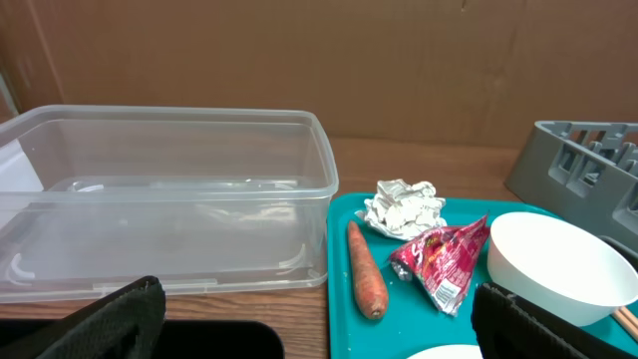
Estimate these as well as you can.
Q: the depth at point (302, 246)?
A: Approximately 34.7 cm.
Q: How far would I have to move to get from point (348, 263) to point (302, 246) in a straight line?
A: Approximately 5.5 cm.
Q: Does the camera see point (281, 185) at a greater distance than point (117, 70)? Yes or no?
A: No.
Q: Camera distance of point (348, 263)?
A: Approximately 32.1 cm.
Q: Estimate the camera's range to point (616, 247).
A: Approximately 34.3 cm.
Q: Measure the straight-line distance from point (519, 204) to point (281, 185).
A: Approximately 31.8 cm.
